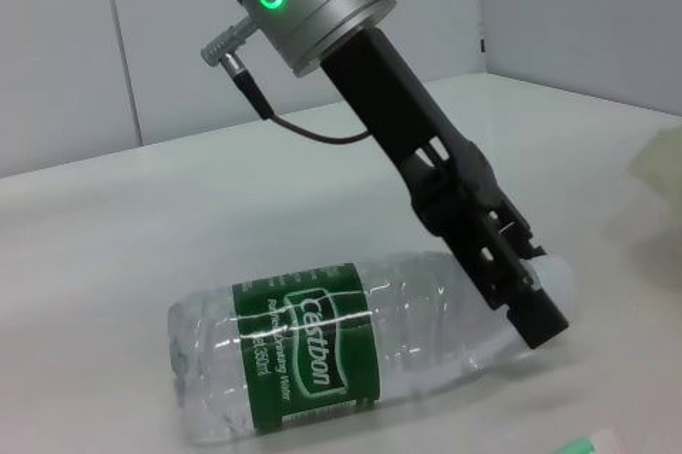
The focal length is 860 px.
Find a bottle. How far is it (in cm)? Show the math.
Pixel: (272, 353)
Opposite edges: (332, 266), (360, 407)
Span in pixels = √((360 - 332)² + (407 - 266)²) = 144 px
Real span ≈ 5.9 cm
Depth = focal length × real span / span in pixels = 860 × 5.9 / 144 = 35.2 cm
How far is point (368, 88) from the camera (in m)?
0.341
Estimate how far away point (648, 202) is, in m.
0.563
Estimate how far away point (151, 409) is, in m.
0.394
